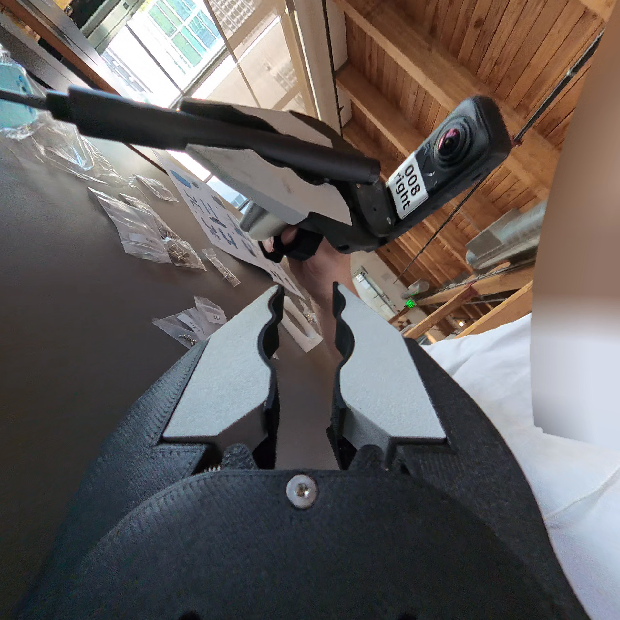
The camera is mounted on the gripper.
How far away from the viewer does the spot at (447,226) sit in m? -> 4.53
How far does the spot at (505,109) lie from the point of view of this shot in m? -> 2.53
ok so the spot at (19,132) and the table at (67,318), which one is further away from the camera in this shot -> spot at (19,132)
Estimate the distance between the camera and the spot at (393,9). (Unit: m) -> 2.72
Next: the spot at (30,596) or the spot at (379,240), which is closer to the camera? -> spot at (30,596)
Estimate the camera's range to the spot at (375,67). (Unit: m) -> 3.65
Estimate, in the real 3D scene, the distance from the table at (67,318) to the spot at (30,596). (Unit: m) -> 0.10
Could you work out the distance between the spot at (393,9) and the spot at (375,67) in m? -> 0.97
